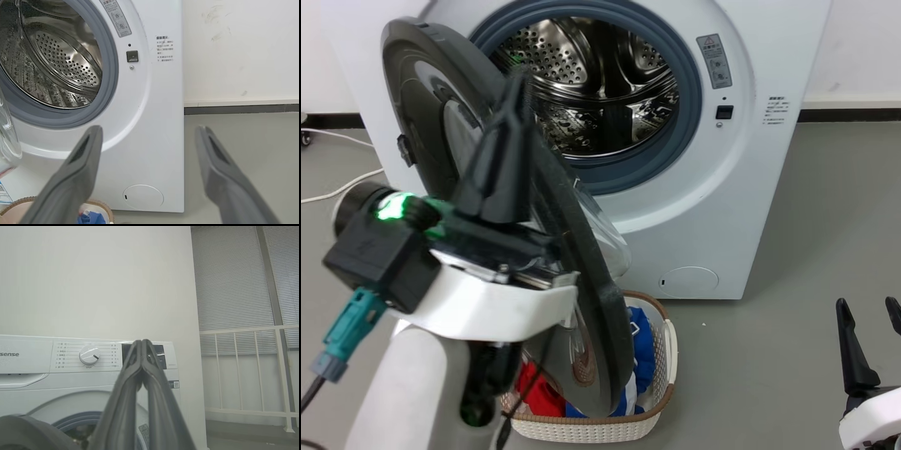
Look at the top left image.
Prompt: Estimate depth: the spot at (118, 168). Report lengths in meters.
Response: Roughly 0.596 m from the viewpoint.

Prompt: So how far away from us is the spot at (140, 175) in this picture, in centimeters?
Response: The depth is 60.2 cm.

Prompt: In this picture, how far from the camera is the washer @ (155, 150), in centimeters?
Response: The depth is 55.3 cm.

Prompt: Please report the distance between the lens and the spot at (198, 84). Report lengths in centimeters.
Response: Looks like 110.0 cm.

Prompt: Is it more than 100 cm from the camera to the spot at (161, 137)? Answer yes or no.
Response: no

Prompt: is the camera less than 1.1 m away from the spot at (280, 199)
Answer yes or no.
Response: yes

